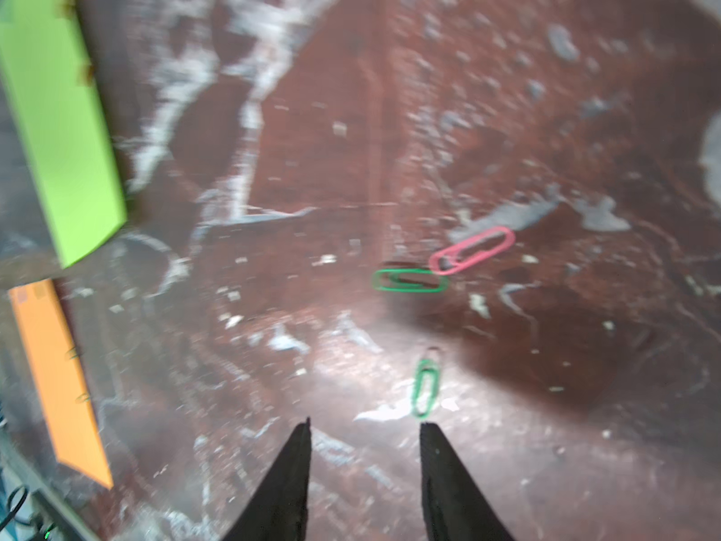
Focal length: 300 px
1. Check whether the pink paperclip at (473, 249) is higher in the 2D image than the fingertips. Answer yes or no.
Yes
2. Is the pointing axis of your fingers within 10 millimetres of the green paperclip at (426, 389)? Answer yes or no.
No
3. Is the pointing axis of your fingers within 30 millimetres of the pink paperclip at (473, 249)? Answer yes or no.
No
